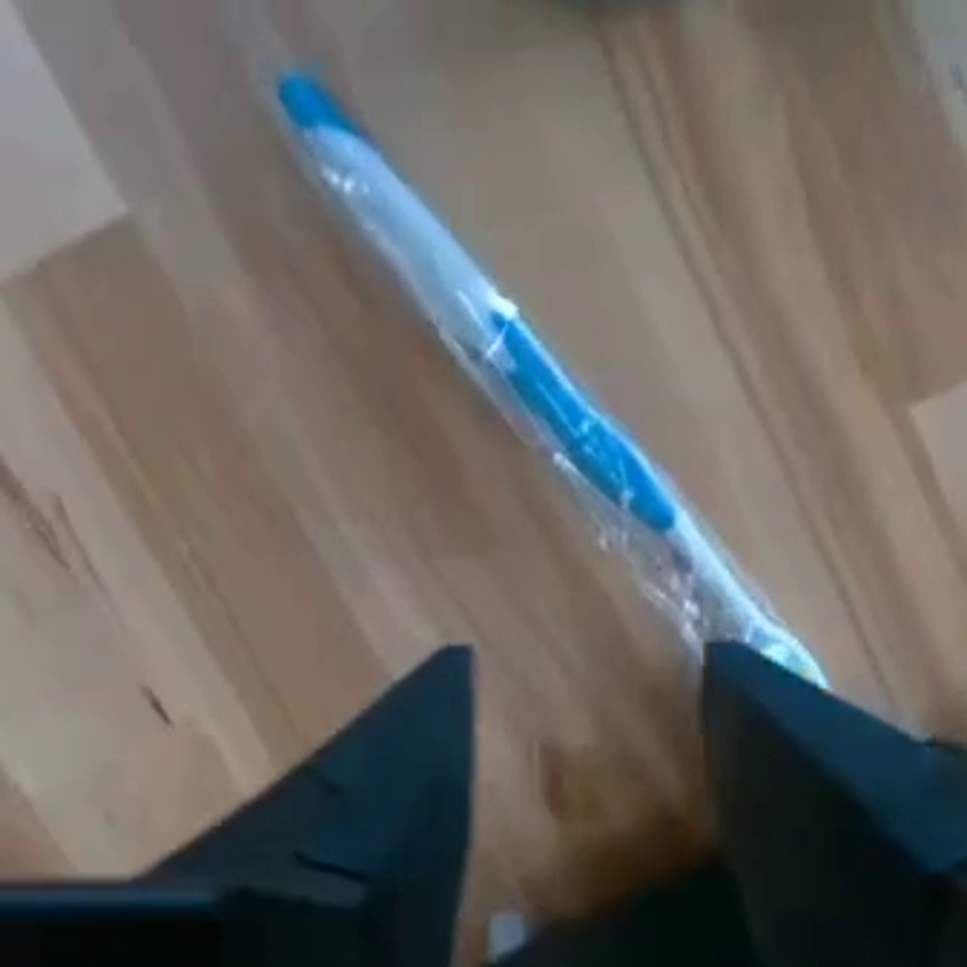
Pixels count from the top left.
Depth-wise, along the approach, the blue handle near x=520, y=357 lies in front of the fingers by 9 cm.
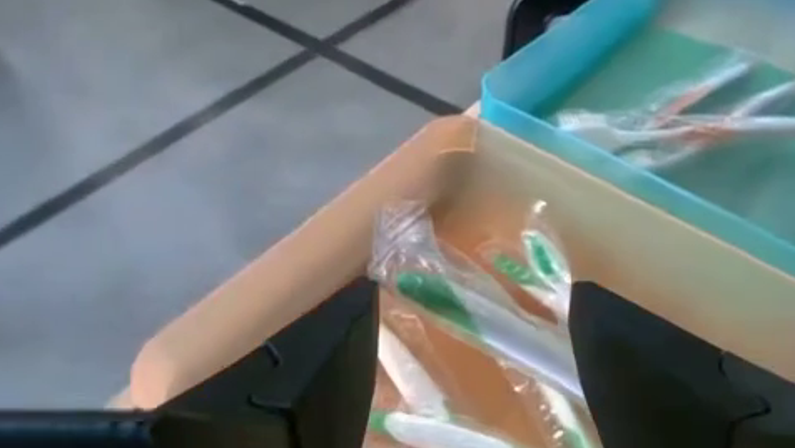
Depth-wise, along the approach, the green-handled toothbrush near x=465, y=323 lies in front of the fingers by 12 cm.
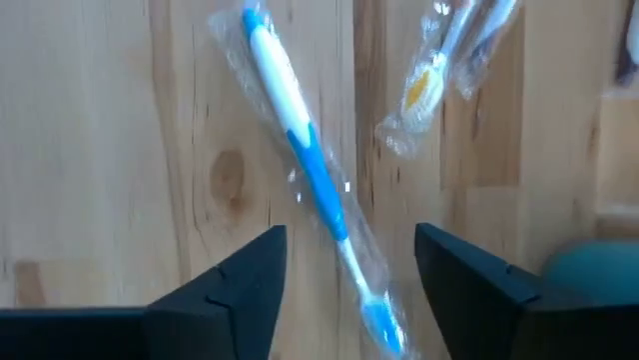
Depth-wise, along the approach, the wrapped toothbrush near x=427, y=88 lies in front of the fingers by 7 cm.
